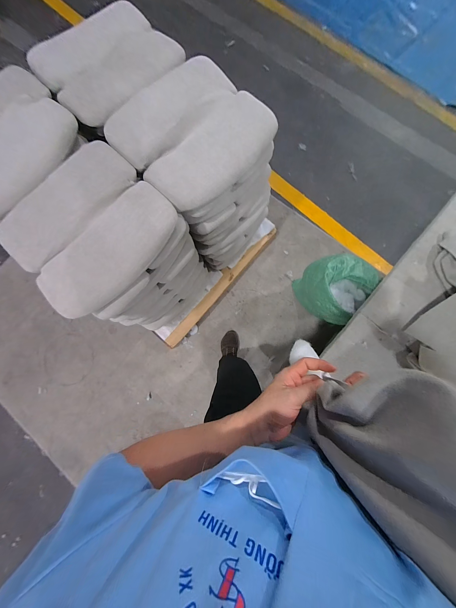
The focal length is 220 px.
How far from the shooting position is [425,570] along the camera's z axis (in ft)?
0.692

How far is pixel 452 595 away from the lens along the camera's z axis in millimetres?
196

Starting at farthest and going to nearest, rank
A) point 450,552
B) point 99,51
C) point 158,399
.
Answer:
point 158,399
point 99,51
point 450,552

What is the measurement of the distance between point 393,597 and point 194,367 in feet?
4.012

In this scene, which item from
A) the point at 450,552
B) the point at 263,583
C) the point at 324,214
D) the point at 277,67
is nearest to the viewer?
the point at 263,583

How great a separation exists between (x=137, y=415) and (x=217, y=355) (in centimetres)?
58.0

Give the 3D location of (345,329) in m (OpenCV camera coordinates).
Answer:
(0.328, 0.072, 0.607)

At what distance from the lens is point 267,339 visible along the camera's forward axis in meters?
1.356

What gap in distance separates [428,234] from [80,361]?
1803mm

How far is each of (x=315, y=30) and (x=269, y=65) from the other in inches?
17.29

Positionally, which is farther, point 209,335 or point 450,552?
point 209,335

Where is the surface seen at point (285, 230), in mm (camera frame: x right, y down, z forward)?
(401, -516, 1519)

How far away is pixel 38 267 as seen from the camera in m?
0.655

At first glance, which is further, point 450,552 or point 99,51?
point 99,51

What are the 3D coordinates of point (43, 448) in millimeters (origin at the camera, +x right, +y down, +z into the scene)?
(-1075, 844, 1269)

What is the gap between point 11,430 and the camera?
1.315m

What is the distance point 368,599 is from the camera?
0.155 meters

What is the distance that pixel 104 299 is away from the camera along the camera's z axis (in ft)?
2.064

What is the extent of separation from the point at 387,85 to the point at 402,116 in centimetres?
26.9

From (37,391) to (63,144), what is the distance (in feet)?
4.605

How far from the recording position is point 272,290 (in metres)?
1.419

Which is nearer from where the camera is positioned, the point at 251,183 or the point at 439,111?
the point at 251,183

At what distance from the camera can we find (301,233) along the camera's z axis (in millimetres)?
1499
